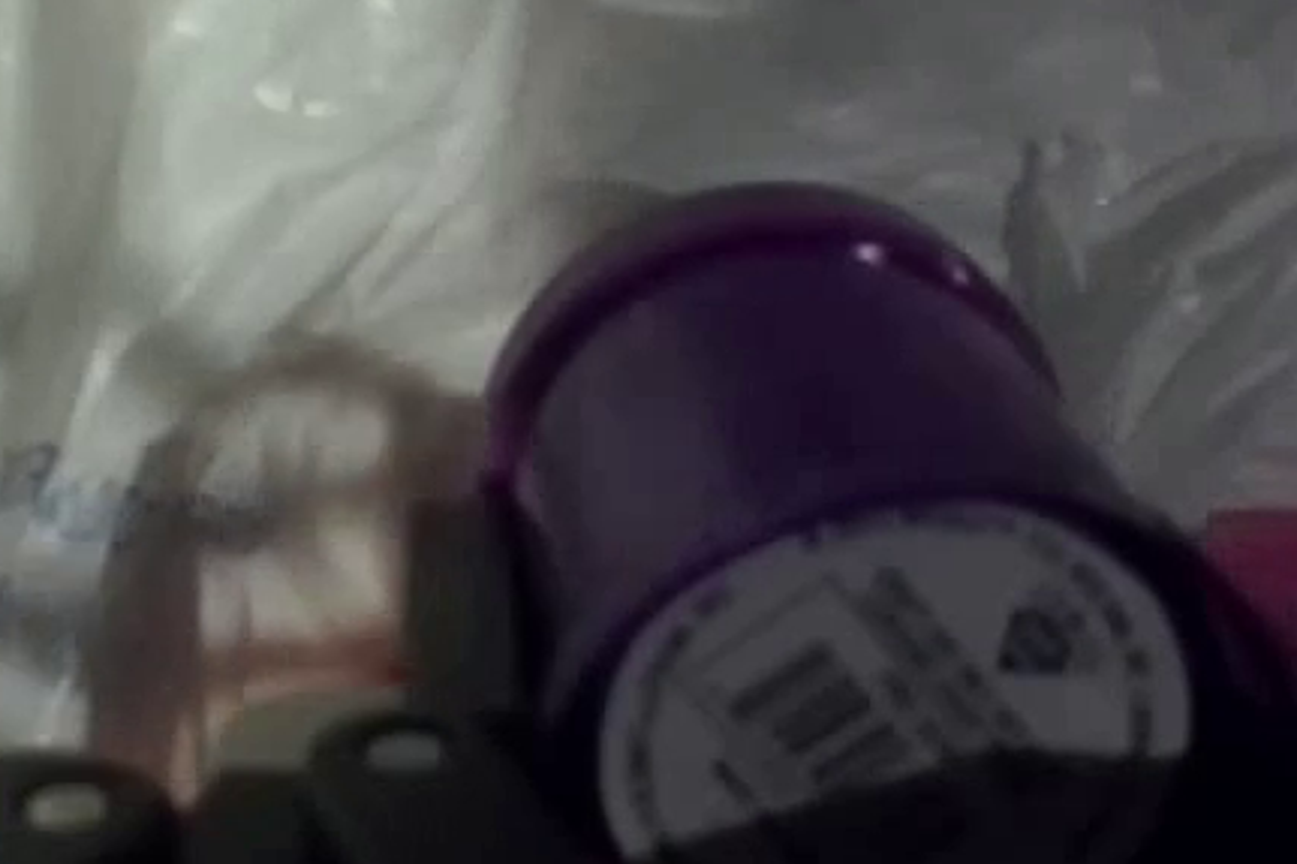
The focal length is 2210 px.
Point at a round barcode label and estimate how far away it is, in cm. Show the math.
Location: (904, 696)
Edges: (603, 764), (1190, 702)
Apparent size = √((1190 − 603)² + (764 − 702)²) = 590 px
True size ≈ 3.5 cm
Depth = focal length × true size / apparent size = 2210 × 3.5 / 590 = 13.1 cm
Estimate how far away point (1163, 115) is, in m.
0.194
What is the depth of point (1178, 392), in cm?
20.4
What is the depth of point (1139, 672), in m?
0.132
